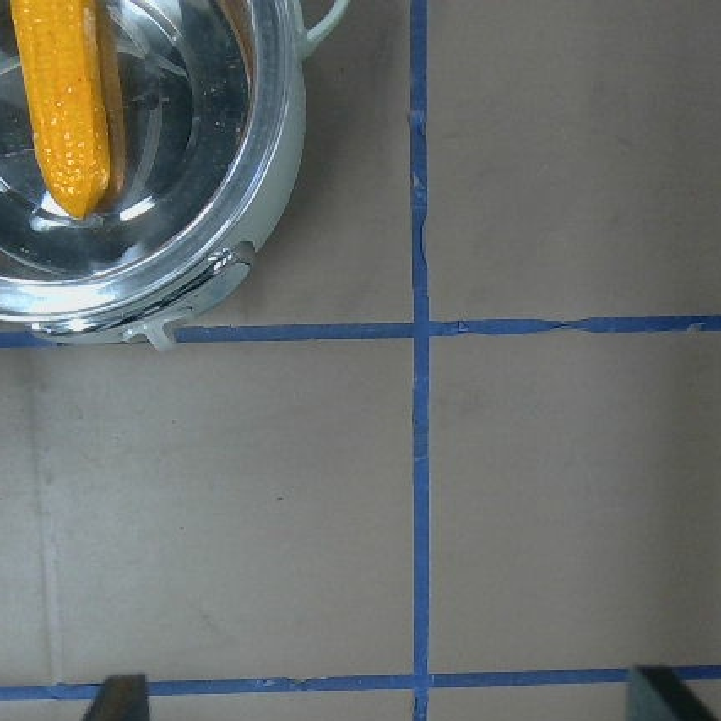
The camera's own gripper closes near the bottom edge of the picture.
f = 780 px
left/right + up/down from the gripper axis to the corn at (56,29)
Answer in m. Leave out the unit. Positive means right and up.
-0.148, 0.225
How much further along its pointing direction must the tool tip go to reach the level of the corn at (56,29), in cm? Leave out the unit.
25.3
